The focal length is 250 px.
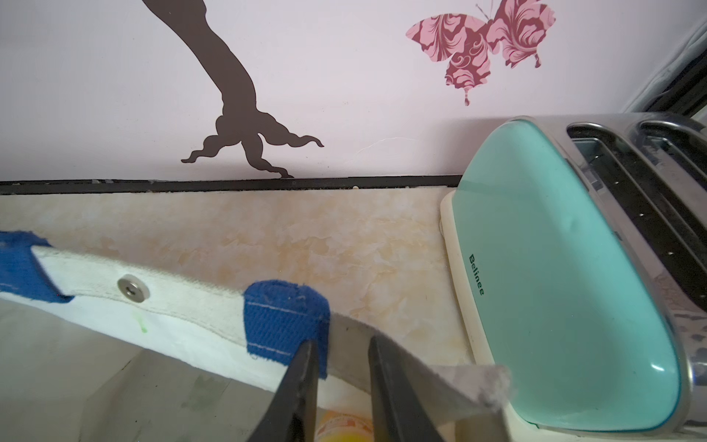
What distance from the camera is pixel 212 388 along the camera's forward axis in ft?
0.921

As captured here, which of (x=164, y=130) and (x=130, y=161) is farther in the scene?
(x=130, y=161)

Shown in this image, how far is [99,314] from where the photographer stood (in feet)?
0.478

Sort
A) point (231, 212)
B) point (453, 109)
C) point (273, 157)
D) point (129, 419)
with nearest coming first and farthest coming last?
point (129, 419) → point (453, 109) → point (231, 212) → point (273, 157)

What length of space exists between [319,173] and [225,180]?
0.181 m

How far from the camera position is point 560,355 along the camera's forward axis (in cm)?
17.8

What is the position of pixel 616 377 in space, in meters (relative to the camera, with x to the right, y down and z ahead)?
(0.159, 0.090, 0.144)

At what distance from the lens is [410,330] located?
30.8cm

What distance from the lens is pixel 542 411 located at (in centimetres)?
20.3

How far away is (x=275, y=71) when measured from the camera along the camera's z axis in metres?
0.338

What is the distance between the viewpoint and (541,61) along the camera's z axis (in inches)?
13.26

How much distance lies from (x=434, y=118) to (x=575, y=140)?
208 mm

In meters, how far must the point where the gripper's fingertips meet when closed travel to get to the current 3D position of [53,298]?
0.165

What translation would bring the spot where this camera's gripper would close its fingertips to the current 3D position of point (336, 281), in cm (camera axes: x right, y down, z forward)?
(-1.1, 3.9, 24.9)

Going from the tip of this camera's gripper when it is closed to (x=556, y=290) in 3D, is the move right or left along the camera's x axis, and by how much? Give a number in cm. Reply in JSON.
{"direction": "right", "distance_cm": 15.3}

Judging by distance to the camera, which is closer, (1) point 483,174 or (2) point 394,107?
(1) point 483,174

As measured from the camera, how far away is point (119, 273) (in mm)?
121

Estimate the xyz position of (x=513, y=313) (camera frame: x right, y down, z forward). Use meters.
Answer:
(0.154, 0.085, 0.224)

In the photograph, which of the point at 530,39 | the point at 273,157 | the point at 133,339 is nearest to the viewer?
the point at 133,339

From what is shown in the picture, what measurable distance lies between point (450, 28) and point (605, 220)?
0.854ft

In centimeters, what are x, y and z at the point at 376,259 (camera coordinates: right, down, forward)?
(4.7, 6.3, 36.0)

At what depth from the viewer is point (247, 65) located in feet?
1.083

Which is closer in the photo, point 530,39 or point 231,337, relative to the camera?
point 231,337

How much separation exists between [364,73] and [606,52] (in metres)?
0.324

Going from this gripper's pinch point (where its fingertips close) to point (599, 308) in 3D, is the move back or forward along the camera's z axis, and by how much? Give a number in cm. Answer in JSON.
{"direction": "forward", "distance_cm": 5.7}

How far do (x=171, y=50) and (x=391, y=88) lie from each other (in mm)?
294

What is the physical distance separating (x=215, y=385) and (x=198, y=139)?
1.119 feet
